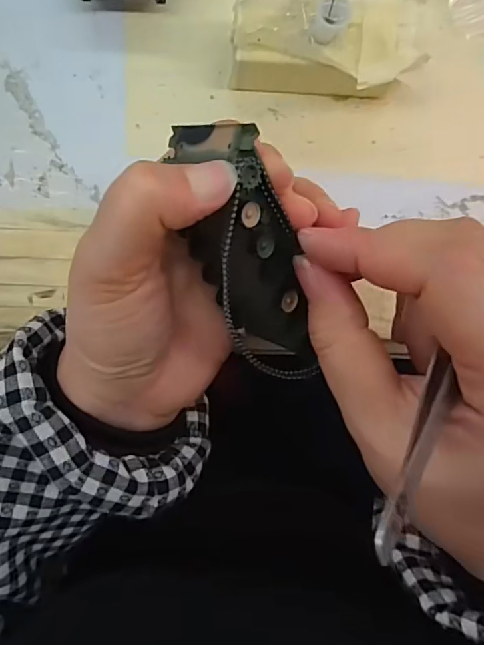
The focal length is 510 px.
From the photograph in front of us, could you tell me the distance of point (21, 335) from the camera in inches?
7.16

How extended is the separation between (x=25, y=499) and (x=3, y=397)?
0.06 meters

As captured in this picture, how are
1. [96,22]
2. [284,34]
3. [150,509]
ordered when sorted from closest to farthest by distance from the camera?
1. [150,509]
2. [284,34]
3. [96,22]

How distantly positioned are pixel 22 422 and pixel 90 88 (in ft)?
0.56

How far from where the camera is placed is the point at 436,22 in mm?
254

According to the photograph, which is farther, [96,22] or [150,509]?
[96,22]

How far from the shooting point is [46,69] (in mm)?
241

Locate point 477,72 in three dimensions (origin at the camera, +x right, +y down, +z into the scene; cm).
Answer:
(11.9, -12.8, 26.1)

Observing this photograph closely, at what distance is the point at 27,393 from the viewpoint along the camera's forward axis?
6.71 inches

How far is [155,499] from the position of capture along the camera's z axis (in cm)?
19.4

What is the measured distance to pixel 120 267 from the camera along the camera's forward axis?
0.14 m

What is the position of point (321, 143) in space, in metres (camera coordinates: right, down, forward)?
(0.040, -0.091, 0.254)

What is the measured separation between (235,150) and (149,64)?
0.13 m

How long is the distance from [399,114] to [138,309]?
0.594 feet

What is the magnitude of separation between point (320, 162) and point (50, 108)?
140 mm

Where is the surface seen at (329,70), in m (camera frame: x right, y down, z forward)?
(0.038, -0.112, 0.220)

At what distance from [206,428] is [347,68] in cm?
17.1

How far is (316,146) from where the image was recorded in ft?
0.83

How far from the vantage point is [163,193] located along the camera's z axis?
0.14m

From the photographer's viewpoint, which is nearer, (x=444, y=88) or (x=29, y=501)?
(x=29, y=501)

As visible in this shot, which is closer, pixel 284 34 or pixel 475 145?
pixel 284 34

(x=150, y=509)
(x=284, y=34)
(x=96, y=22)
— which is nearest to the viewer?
(x=150, y=509)

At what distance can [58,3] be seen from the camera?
23.8cm
